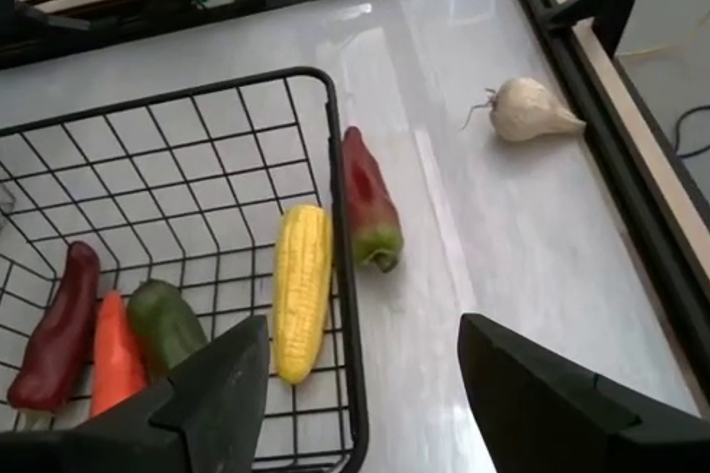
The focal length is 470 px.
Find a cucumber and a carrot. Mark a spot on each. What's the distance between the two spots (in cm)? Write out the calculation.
Cucumber: at (165, 326), depth ≈ 30.0 cm
Carrot: at (113, 362), depth ≈ 29.7 cm
Offset in the image plane ≈ 3.9 cm
Depth offset = 30.0 - 29.7 = 0.3 cm
Distance = √(offset in the image plane² + depth offset²) = √(3.9² + 0.3²) = 3.9 cm
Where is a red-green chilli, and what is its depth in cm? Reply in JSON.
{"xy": [368, 197], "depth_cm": 32.3}
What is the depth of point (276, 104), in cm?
44.4
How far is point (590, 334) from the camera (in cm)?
28.4
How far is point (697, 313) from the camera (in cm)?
26.9
